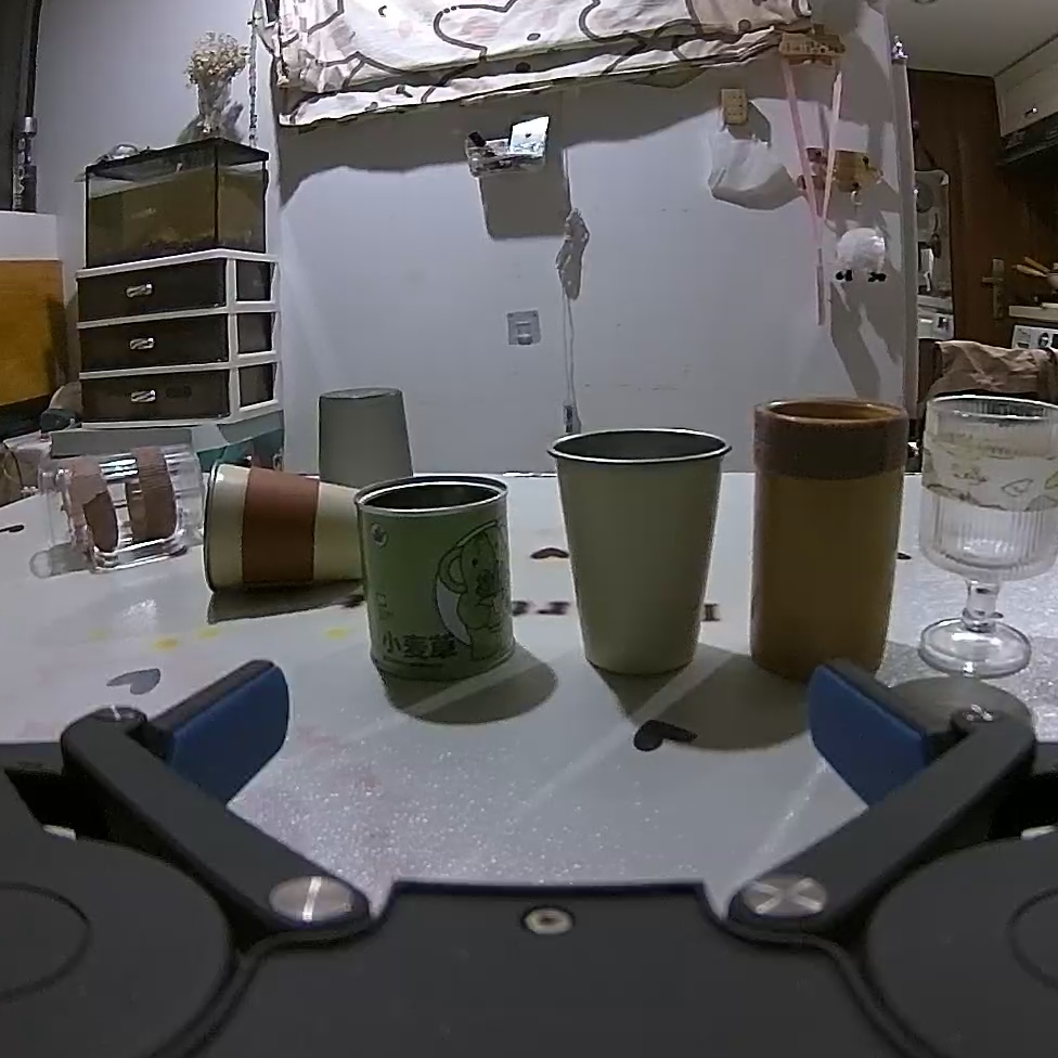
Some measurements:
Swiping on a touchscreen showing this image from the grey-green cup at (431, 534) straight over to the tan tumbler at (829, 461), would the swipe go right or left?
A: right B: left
A: right
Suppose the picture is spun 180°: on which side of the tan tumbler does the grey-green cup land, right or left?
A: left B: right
B: right
